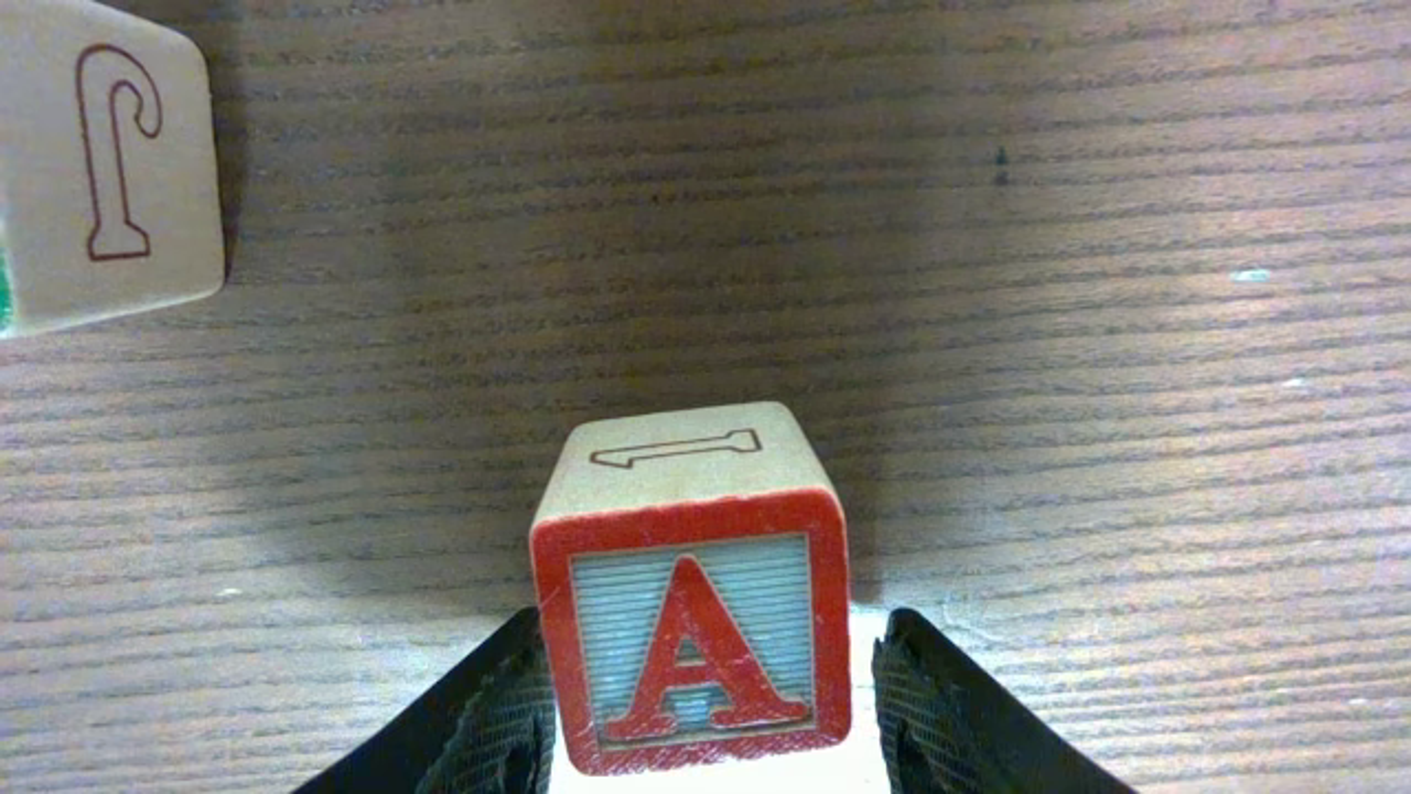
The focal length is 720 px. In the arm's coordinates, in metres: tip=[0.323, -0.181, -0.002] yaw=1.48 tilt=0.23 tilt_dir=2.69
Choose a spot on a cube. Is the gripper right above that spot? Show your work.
Cube: at (688, 585)
Going straight down, the gripper lands at: (704, 651)
Gap right in the picture ≈ -0.003 m
Gap up in the picture ≈ 0.020 m
Picture right, in the arm's axes = (cos(yaw), sin(yaw)) = (cos(1.48), sin(1.48)) = (0.091, 0.996)
Picture up, in the arm's axes = (-sin(yaw), cos(yaw)) = (-0.996, 0.091)
Move = gap right · picture right + gap up · picture up = -0.003 · (0.091, 0.996) + 0.020 · (-0.996, 0.091) = (-0.020, -0.001) m
Goal = tip + move = (0.323, -0.181) + (-0.020, -0.001) = (0.303, -0.182) m
Length of the move = √((-0.020)² + (-0.001)²) = 0.02002 m
Lined up (within 0.02 m)? 0.02002 ≥ 0.02, so no
